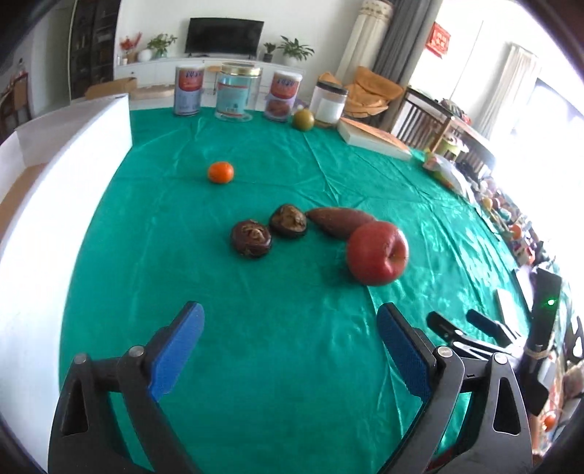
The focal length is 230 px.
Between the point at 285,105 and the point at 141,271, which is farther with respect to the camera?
the point at 285,105

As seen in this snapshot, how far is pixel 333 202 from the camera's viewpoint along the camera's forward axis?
12.55 inches

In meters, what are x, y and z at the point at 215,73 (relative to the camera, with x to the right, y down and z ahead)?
(-0.818, -1.870, 1.911)

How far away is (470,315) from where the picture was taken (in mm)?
212

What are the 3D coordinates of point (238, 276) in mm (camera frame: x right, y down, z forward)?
(-47, 34, 208)

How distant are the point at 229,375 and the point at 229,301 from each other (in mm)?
66

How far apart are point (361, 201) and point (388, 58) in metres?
2.64

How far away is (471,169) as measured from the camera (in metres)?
0.77

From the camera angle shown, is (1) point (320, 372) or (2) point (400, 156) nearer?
(1) point (320, 372)

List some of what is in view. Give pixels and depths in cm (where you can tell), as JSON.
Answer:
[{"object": "red apple", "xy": [378, 253], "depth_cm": 19.4}, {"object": "white-walled box", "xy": [44, 204]}, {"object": "yellow-green fruit", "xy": [304, 120], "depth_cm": 44.0}, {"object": "green tablecloth", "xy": [292, 365], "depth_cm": 16.7}, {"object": "sweet potato", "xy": [339, 222], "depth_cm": 25.0}]

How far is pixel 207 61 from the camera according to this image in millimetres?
1804

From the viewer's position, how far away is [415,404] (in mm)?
155

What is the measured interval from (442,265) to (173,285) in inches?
14.46

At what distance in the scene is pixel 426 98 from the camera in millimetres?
1582

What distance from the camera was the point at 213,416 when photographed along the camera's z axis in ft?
0.41

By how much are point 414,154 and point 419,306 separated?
57.3cm

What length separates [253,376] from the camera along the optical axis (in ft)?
0.50

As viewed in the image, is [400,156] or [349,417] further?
[400,156]
